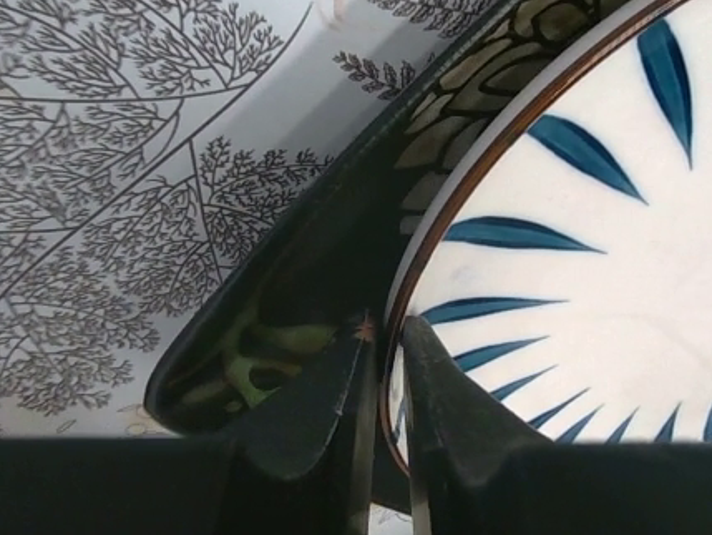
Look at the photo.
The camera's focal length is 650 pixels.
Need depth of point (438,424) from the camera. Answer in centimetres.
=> Looks like 8.4 centimetres.
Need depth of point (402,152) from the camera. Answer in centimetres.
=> Looks like 13.2 centimetres.
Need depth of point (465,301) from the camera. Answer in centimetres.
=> Looks like 15.9 centimetres.
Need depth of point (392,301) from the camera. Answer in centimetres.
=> Looks like 14.5 centimetres.
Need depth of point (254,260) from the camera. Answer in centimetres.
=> Looks like 14.3 centimetres.
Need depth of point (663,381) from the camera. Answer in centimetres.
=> Looks like 20.1 centimetres.
